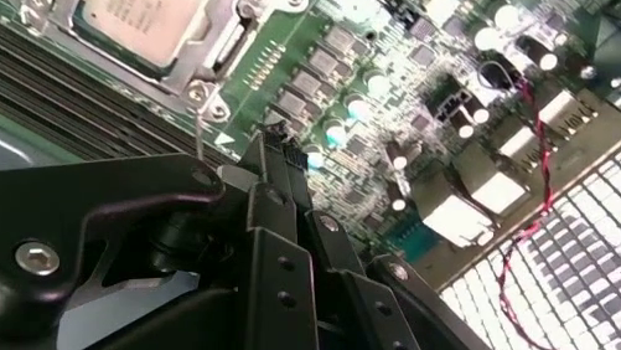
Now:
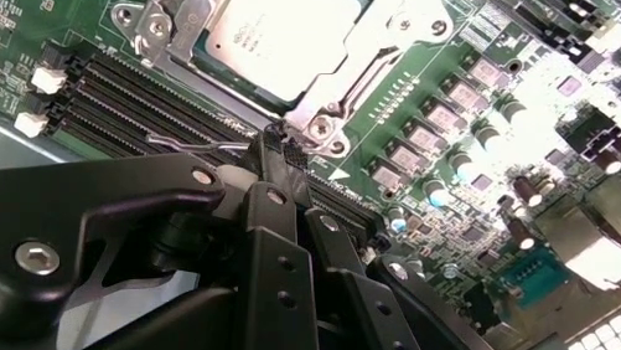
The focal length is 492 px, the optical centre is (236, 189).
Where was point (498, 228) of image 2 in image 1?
[378, 192]
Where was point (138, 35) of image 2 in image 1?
[23, 5]
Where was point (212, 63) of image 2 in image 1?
[91, 32]
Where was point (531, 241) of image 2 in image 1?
[402, 203]
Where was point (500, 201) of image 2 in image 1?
[375, 165]
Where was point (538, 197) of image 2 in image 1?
[402, 160]
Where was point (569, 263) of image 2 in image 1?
[427, 223]
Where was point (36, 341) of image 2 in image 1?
on the gripper
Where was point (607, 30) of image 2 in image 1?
out of view
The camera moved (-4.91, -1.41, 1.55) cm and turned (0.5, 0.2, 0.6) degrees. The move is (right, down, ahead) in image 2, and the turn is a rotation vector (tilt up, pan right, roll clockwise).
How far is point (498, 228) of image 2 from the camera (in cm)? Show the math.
Match in image 1: (378, 192)
Lens distortion: small
Without the rotation = (378, 192) rotated by (-0.5, -0.2, -0.6) degrees = (376, 195)
Shift in x = 376 − 498 = -122 px
Pixels from centre = 376 − 236 = 140 px
Depth = (focal length × move right − pixels from centre × move ahead) / shift = (492 × (-4.91) − 140 × 1.55) / (-122) = (-2415.72 − 217) / (-122) = -2632.72 / (-122) = 21.6 cm
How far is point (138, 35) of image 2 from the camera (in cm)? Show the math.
Match in image 1: (23, 5)
Lens distortion: small
Without the rotation = (23, 5) rotated by (-0.5, -0.2, -0.6) degrees = (20, 12)
Shift in x = 20 − 138 = -118 px
Pixels from centre = 20 − 236 = -216 px
Depth = (focal length × move right − pixels from centre × move ahead) / shift = (492 × (-4.91) − (-216) × 1.55) / (-118) = (-2415.72 − (-334.8)) / (-118) = -2080.92 / (-118) = 17.6 cm
